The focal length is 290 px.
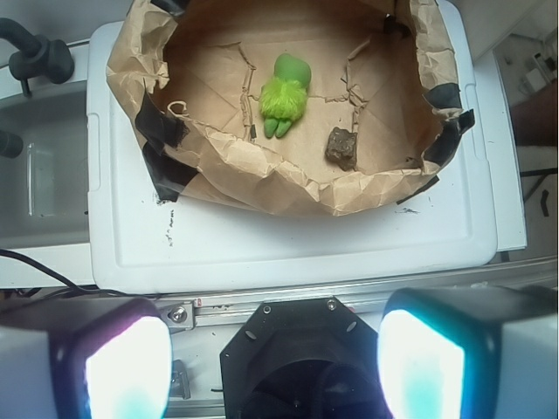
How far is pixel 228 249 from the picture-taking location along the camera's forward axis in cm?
28.2

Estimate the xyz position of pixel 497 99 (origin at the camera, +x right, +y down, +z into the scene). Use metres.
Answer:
(0.254, -0.125, 0.292)

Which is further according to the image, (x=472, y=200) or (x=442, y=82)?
(x=472, y=200)

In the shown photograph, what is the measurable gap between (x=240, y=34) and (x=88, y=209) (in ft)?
0.79

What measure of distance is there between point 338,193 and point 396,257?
5.30 inches

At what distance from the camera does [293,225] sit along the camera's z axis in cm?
28.4

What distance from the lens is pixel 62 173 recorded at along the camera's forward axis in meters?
0.29

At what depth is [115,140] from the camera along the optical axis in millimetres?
291

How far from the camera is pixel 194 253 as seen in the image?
0.28 m

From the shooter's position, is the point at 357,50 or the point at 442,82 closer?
the point at 442,82

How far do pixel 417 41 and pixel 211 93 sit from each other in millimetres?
193

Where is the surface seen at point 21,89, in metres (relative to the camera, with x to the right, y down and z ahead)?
(-0.282, -0.144, 0.303)

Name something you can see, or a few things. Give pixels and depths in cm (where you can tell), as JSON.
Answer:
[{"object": "rock", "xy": [341, 147], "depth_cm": 28.2}, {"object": "paper-lined bowl", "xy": [289, 188]}, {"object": "green fuzzy plush toy", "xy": [284, 94], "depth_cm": 26.7}]

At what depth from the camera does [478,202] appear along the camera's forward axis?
0.28 meters

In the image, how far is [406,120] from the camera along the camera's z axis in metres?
0.28

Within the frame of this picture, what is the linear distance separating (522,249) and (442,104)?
0.693 ft

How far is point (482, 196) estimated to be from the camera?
283mm
